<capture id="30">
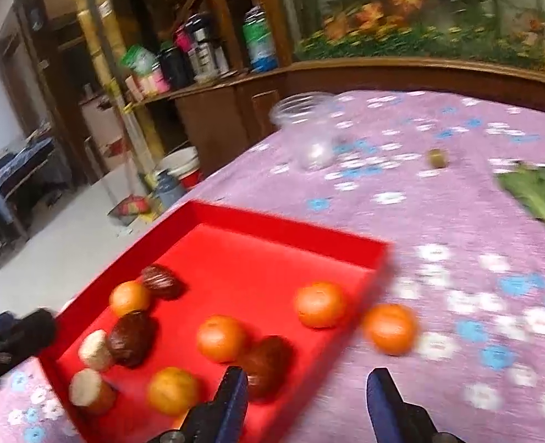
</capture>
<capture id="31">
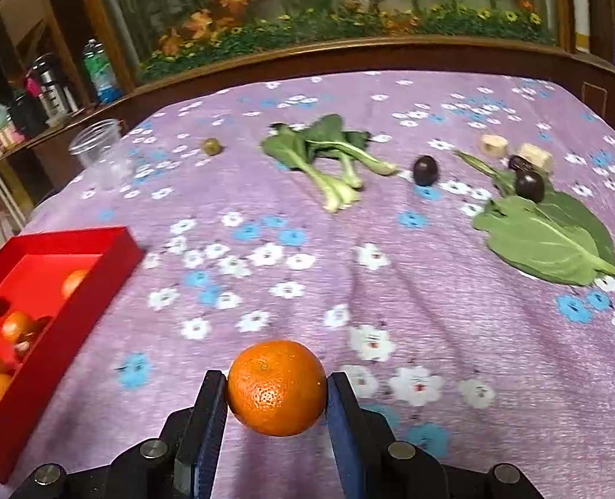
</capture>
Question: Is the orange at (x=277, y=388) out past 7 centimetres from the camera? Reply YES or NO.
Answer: YES

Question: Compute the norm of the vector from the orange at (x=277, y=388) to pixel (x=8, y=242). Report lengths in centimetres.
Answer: 43.8 centimetres

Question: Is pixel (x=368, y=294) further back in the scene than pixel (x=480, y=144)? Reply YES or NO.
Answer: NO

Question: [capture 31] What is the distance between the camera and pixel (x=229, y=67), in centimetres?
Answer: 119.4 centimetres

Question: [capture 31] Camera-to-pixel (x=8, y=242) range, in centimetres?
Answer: 33.7 centimetres

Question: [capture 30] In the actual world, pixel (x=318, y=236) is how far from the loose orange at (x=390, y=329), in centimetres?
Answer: 10.8 centimetres

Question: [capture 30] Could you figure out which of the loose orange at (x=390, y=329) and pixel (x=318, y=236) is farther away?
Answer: pixel (x=318, y=236)

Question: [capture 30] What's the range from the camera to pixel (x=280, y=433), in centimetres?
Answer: 15.3 centimetres

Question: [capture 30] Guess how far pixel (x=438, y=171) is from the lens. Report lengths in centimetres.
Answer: 35.8 centimetres

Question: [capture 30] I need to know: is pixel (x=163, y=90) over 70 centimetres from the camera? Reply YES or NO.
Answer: YES

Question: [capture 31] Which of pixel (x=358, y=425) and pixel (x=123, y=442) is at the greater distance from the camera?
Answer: pixel (x=123, y=442)

